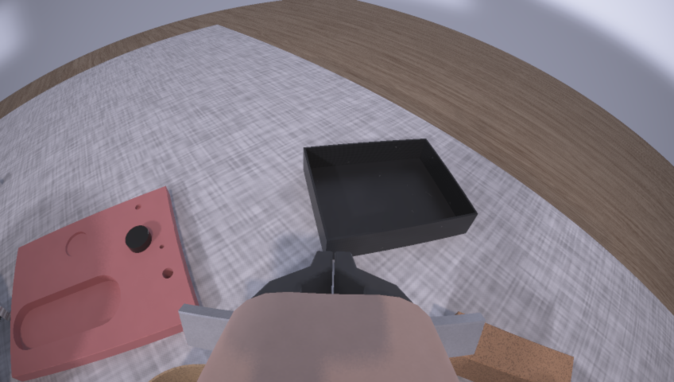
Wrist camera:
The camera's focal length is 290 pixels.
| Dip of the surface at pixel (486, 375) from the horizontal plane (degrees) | 90 |
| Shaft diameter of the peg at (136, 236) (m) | 0.025 |
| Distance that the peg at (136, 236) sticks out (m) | 0.008 |
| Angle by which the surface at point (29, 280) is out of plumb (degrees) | 90 |
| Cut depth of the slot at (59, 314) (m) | 0.010 |
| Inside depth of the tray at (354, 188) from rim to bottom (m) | 0.028 |
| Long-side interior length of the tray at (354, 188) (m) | 0.141 |
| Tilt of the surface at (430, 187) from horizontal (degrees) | 0 |
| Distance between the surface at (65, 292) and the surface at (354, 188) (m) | 0.312 |
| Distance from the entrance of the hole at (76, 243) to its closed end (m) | 0.003 |
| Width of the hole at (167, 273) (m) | 0.010 |
